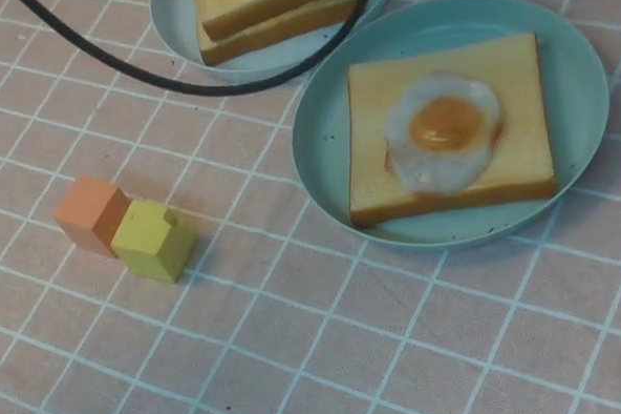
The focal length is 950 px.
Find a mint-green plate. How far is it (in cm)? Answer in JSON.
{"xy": [447, 23], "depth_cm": 63.9}
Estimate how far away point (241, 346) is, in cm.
57.5
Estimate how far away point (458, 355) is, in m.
0.53
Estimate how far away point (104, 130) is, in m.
0.70
